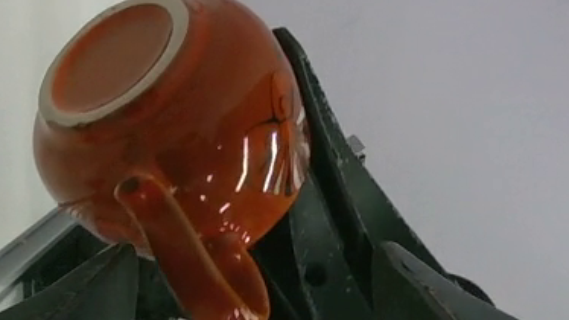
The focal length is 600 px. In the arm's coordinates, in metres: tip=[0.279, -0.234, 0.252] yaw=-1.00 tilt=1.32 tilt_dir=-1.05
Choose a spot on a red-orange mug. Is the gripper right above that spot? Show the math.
Red-orange mug: at (171, 130)
Spot straight below the gripper: (203, 243)
Error right in the image ≈ 0.017 m, ignoring height (the point only appears left of the landing spot because of the viewpoint)
Error up in the image ≈ 0.020 m
Image right, in the arm's axes = (cos(yaw), sin(yaw)) = (cos(-1.00), sin(-1.00)) = (0.540, -0.841)
Image up, in the arm's axes = (-sin(yaw), cos(yaw)) = (0.841, 0.540)
Move = error right * image right + error up * image up = 0.017 * (0.540, -0.841) + 0.020 * (0.841, 0.540) = (0.026, -0.003) m
New position = tip + move = (0.279, -0.234) + (0.026, -0.003) = (0.305, -0.237) m
Distance to move = sqrt(0.026^2 + (-0.003)^2) = 0.026 m
Lined up (within 0.02 m)? 0.026 >= 0.02, so no
